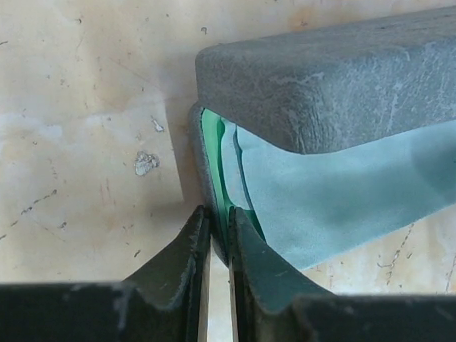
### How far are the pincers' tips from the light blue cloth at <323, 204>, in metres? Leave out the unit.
0.044

